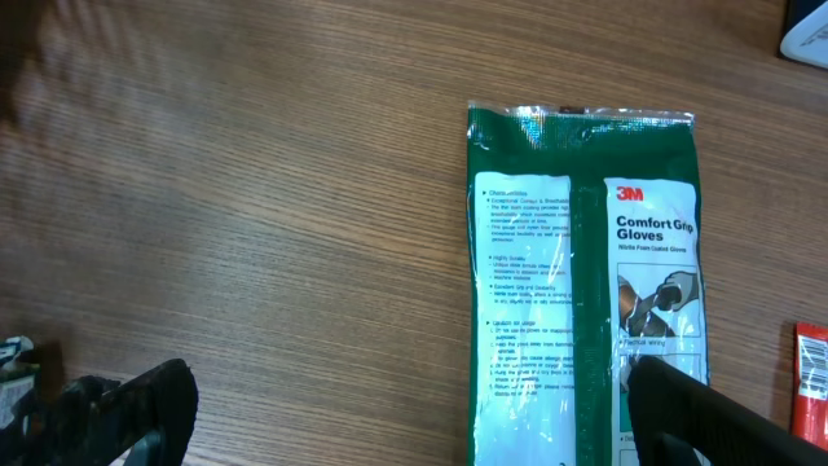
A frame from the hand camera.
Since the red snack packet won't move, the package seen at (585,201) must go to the right in the image to meet it.
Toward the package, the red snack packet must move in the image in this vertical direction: up.
